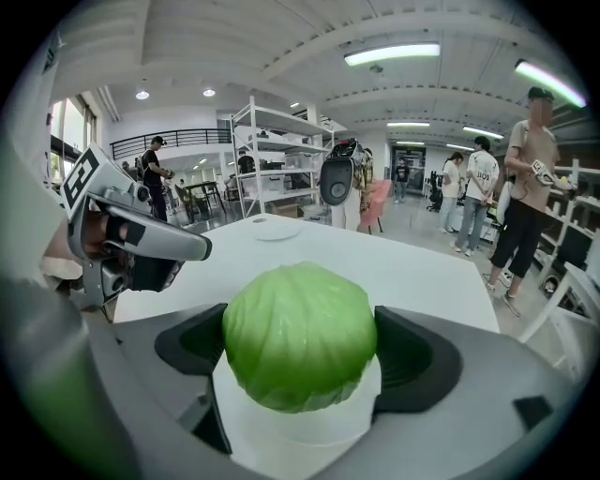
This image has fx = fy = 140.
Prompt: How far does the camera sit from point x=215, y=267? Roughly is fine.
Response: 0.3 m

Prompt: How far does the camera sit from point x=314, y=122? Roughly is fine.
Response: 2.8 m

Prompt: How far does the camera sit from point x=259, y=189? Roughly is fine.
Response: 1.7 m

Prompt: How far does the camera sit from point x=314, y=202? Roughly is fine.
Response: 3.6 m

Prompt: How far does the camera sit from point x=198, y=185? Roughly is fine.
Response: 2.4 m

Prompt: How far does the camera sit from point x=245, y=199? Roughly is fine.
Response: 2.2 m

